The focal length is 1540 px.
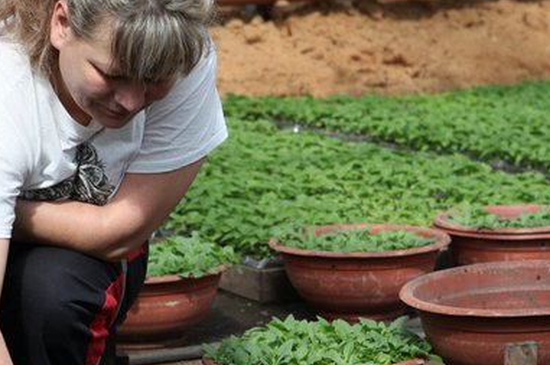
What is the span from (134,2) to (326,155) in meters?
5.45

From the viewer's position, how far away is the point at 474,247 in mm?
5870

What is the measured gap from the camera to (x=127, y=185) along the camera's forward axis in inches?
139

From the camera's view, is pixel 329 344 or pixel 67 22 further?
pixel 329 344

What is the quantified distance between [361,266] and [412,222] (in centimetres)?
118

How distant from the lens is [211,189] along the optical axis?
23.7ft

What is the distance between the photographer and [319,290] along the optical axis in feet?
18.5

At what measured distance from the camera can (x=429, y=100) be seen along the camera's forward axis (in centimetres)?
1115

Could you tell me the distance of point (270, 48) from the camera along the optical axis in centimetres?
1243

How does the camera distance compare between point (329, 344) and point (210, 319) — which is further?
point (210, 319)

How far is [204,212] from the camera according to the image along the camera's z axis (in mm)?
6931

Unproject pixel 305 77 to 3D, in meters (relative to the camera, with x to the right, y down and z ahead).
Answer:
(0.24, -0.84, 12.35)

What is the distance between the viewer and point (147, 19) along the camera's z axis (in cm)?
301

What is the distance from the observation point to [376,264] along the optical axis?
5.52 m

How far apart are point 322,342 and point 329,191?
318 centimetres

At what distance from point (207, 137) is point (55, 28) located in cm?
57

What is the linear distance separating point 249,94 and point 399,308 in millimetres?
6498

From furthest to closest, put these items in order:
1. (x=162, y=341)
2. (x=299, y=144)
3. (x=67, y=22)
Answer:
(x=299, y=144), (x=162, y=341), (x=67, y=22)

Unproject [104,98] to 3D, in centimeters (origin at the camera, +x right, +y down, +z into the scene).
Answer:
(-35, -17, 315)

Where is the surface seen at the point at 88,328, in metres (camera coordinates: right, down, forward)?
(-0.42, 0.33, 3.51)

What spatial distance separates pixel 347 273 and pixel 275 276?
2.08 feet

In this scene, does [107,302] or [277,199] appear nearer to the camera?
[107,302]

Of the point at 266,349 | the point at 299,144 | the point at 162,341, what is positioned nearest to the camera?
the point at 266,349
